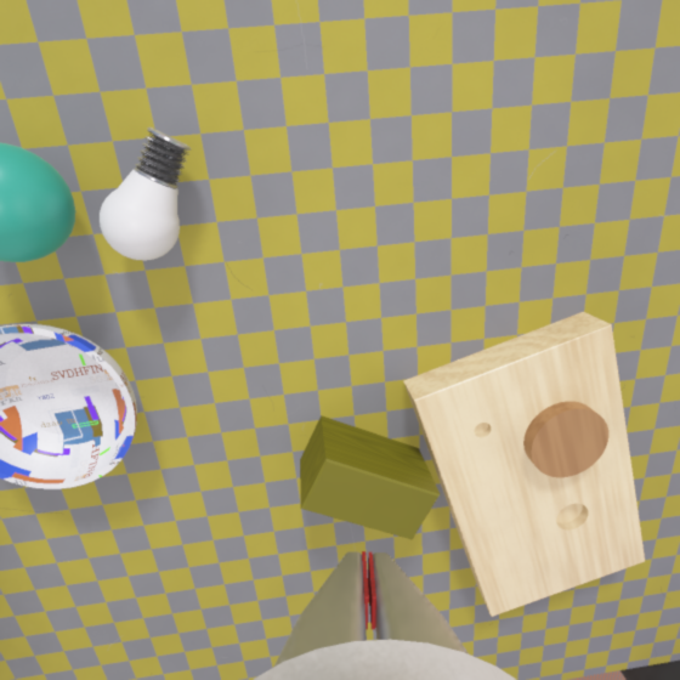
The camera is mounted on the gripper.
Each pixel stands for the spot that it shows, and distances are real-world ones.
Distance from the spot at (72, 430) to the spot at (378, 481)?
6 in.
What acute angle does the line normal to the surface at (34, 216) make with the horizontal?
40 deg.
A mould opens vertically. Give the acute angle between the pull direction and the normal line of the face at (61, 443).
43 deg.
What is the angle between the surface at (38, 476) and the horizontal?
77 deg.
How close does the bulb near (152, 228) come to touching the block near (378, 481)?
4 in.
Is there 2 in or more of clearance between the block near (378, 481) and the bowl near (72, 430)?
Yes.
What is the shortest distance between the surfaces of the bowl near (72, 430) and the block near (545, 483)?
5 in.
